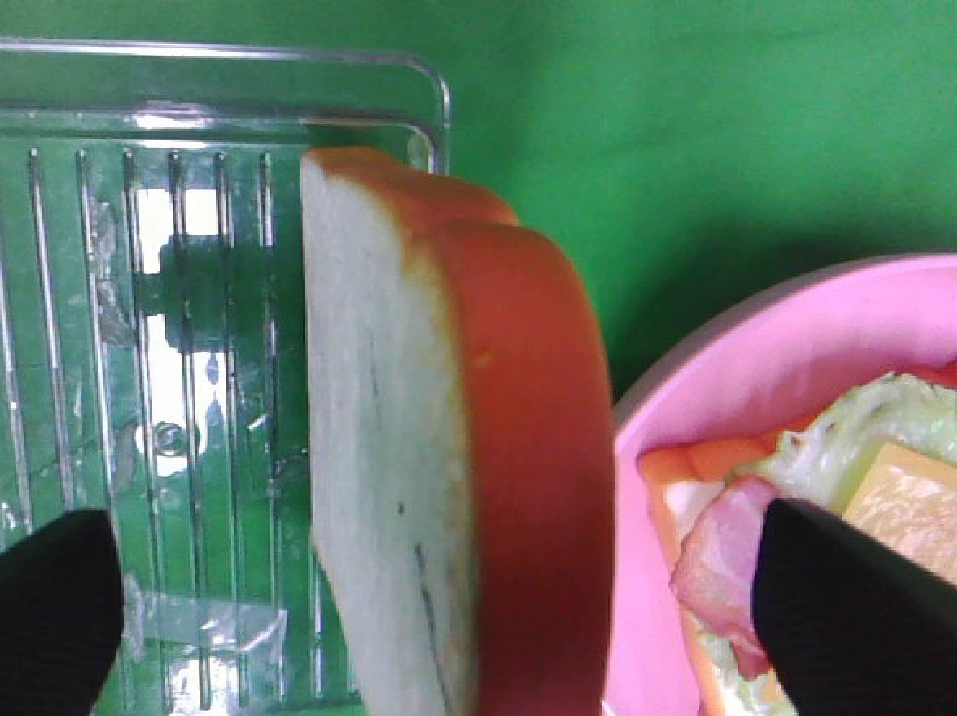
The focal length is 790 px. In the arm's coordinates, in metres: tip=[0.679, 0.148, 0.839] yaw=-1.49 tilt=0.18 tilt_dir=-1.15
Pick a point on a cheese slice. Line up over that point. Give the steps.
Cheese slice: at (904, 500)
Where the gripper would land: (437, 560)
Offset right in the image ≈ 0.145 m
Offset up in the image ≈ -0.038 m (measured parallel to the ground, though from here the point appears above the landing spot)
Image right, in the arm's axes = (cos(yaw), sin(yaw)) = (cos(-1.49), sin(-1.49)) = (0.081, -0.997)
Image up, in the arm's axes = (-sin(yaw), cos(yaw)) = (0.997, 0.081)
Move = offset right * image right + offset up * image up = 0.145 * (0.081, -0.997) + (-0.038) * (0.997, 0.081) = (-0.026, -0.148) m
New position = tip + move = (0.679, 0.148) + (-0.026, -0.148) = (0.653, 0.000) m
Distance to move = sqrt((-0.026)^2 + (-0.148)^2) = 0.150 m
Lined up already (within 0.02 m)? 0.150 >= 0.02, so no
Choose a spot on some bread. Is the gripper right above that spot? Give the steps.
Bread: at (460, 403)
Where the gripper would land: (437, 560)
Offset right in the image ≈ -0.002 m
Offset up in the image ≈ 0.033 m
Image right, in the arm's axes = (cos(yaw), sin(yaw)) = (cos(-1.49), sin(-1.49)) = (0.081, -0.997)
Image up, in the arm's axes = (-sin(yaw), cos(yaw)) = (0.997, 0.081)
Move = offset right * image right + offset up * image up = -0.002 * (0.081, -0.997) + 0.033 * (0.997, 0.081) = (0.033, 0.005) m
New position = tip + move = (0.679, 0.148) + (0.033, 0.005) = (0.712, 0.153) m
Distance to move = sqrt(0.033^2 + 0.005^2) = 0.033 m
Lined up (within 0.02 m)? 0.033 >= 0.02, so no
